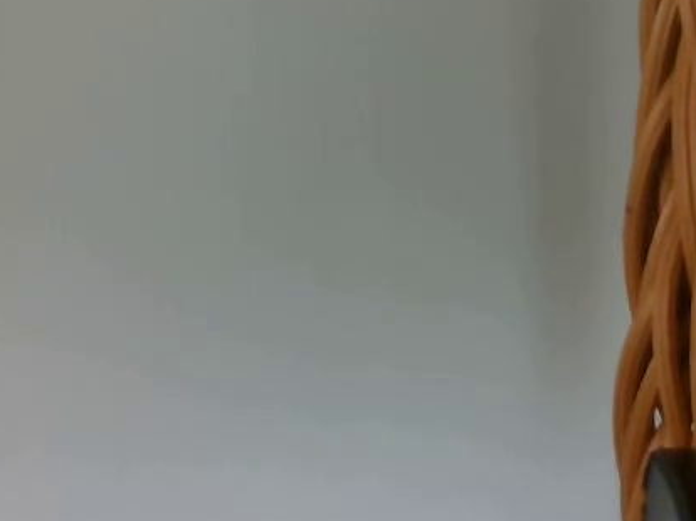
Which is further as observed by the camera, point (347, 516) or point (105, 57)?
point (347, 516)

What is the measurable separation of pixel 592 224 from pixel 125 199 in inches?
6.09

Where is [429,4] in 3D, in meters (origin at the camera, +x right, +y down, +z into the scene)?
(0.025, -0.080, 0.320)

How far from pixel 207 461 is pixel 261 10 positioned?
0.135m

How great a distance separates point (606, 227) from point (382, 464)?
4.29 inches

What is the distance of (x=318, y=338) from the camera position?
0.318 meters

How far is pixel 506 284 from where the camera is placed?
33.8 centimetres

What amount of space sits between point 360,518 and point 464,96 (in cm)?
13.7

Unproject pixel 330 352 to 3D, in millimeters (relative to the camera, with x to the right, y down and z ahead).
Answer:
(-5, 28, 319)

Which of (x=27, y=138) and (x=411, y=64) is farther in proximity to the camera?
(x=411, y=64)

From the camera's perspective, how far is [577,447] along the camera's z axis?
0.352 meters

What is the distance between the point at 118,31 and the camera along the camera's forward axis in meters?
0.290

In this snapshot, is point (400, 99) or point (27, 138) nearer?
point (27, 138)

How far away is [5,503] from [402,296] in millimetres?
131

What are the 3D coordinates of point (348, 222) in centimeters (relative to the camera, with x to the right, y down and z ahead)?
(0.0, -1.2, 31.8)

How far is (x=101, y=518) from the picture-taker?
30.1 centimetres

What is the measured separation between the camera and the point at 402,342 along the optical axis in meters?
0.327

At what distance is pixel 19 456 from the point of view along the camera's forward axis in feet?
0.957

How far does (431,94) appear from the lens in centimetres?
32.3

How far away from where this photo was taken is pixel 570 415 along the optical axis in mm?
350

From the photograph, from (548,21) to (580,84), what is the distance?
24 millimetres
